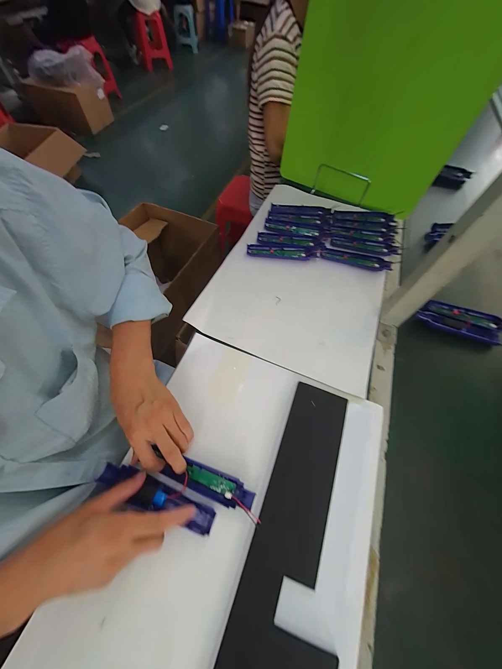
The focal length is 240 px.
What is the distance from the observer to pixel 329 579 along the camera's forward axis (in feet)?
0.998

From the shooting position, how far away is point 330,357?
459 mm

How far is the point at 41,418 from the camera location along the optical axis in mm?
249

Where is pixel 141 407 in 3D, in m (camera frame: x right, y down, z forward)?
(-0.145, 0.097, 0.311)

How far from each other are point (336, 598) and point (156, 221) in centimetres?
127.1

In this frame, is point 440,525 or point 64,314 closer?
point 64,314

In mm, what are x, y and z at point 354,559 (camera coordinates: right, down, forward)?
(139, 302, 317)

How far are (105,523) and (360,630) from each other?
0.330m

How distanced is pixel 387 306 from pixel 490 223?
21.5cm

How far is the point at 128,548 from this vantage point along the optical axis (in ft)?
0.854

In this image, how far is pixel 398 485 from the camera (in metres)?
0.433

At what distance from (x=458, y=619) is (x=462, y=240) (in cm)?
51.6

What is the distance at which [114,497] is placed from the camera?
0.289 metres

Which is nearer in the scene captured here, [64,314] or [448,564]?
[64,314]

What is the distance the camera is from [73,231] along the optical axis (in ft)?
0.861

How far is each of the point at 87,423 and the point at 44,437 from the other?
0.058 m

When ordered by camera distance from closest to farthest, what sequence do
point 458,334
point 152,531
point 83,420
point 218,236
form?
1. point 152,531
2. point 83,420
3. point 458,334
4. point 218,236

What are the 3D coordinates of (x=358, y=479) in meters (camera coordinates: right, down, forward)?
(0.165, 0.222, 0.363)

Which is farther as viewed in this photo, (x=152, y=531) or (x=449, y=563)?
(x=449, y=563)

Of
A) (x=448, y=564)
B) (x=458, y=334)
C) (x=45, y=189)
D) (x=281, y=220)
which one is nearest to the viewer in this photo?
(x=45, y=189)

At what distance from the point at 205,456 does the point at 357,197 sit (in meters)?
0.823

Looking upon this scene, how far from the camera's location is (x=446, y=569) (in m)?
0.355

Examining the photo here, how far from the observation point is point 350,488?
1.171 ft
